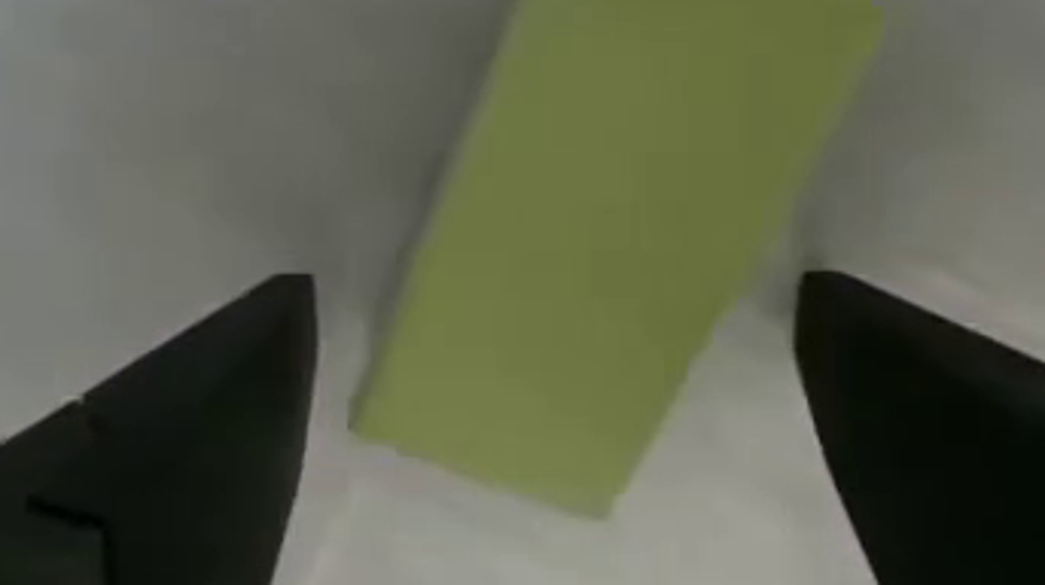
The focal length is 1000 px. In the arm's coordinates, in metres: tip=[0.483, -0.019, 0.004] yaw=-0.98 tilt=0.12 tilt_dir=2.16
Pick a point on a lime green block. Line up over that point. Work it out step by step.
Lime green block: pixel (616, 190)
Where the gripper would land: (584, 333)
Gap right in the picture: about 0.003 m
Gap up in the picture: about 0.017 m
Picture right, in the arm's axes = (cos(yaw), sin(yaw)) = (cos(-0.98), sin(-0.98)) = (0.557, -0.830)
Picture up, in the arm's axes = (-sin(yaw), cos(yaw)) = (0.830, 0.557)
Move = gap right * picture right + gap up * picture up = 0.003 * (0.557, -0.830) + 0.017 * (0.830, 0.557) = (0.016, 0.007) m
New position = tip + move = (0.483, -0.019) + (0.016, 0.007) = (0.499, -0.012) m
Distance to move = sqrt(0.016^2 + 0.007^2) = 0.017 m
Lined up already (within 0.02 m)? 0.017 < 0.02, so yes
